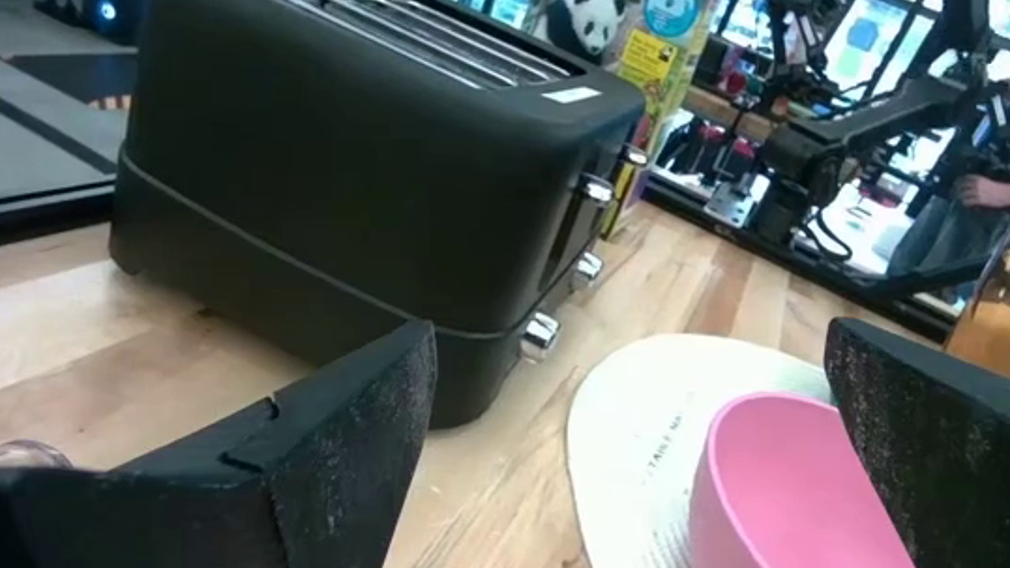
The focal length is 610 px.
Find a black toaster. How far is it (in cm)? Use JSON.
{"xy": [377, 150], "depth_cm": 25.1}
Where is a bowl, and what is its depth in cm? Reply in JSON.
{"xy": [786, 514], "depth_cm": 31.4}
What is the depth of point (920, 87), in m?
0.742
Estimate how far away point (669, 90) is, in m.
0.538
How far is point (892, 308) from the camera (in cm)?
70.0
